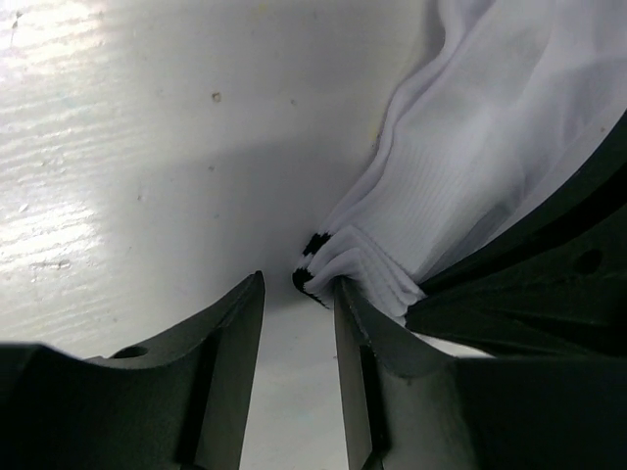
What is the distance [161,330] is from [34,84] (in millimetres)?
91

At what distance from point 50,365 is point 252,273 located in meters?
0.113

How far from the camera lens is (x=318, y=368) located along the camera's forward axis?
18.3 cm

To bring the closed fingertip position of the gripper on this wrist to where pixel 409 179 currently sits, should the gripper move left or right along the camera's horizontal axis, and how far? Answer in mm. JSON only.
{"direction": "right", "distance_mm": 45}

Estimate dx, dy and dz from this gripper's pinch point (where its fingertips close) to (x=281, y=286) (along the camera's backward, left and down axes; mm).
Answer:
(-8, 6, 2)

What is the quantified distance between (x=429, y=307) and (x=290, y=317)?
0.194 ft

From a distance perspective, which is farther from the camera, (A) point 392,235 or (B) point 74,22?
(A) point 392,235

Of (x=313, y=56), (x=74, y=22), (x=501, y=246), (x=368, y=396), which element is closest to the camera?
(x=368, y=396)

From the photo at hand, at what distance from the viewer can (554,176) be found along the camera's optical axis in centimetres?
17.7

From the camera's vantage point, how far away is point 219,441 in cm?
8.9

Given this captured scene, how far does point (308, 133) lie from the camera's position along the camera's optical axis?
134mm

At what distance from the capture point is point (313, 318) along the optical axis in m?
0.169

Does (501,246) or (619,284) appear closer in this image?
(619,284)

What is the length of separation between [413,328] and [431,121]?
8.8 cm

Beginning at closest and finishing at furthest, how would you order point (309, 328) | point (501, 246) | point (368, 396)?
point (368, 396) → point (501, 246) → point (309, 328)

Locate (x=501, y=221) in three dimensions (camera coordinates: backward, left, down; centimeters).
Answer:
(-17.7, -8.8, -0.7)

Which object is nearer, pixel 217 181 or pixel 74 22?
pixel 74 22

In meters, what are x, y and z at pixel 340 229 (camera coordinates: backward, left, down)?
(-0.151, -0.011, -0.003)

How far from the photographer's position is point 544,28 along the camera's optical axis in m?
0.143

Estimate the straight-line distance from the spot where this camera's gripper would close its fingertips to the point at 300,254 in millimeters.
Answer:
12

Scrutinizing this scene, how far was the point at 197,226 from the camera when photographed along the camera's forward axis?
13.6 cm

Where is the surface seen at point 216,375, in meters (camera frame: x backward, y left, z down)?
(-0.084, 0.021, 0.030)

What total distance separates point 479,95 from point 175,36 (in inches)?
4.32

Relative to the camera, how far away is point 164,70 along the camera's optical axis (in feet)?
0.369

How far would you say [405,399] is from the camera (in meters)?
0.048

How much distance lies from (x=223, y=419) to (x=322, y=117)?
0.323 ft

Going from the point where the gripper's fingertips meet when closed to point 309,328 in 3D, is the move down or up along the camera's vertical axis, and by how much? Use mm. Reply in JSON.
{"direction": "down", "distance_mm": 23}
